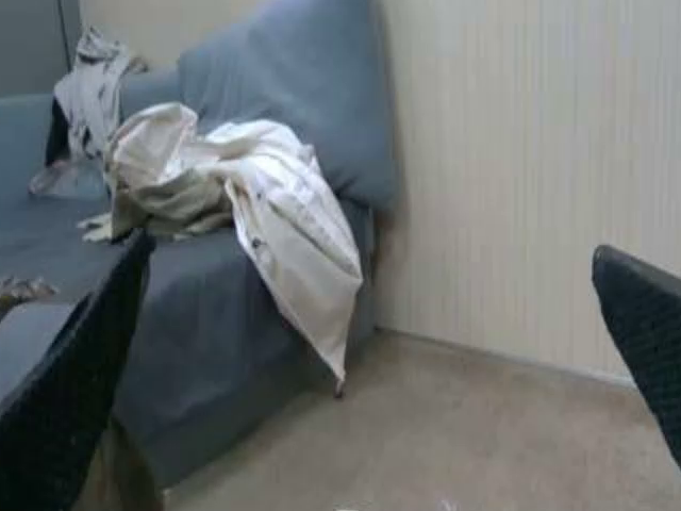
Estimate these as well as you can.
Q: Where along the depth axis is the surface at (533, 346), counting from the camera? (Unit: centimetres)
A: 107.9 centimetres
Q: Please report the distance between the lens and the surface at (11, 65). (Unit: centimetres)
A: 181.2 centimetres
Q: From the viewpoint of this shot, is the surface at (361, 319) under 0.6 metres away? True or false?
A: False
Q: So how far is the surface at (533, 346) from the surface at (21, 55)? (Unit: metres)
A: 1.835 metres
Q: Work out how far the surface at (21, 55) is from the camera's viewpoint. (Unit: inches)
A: 72.2 inches
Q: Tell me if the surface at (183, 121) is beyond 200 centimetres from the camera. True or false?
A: False
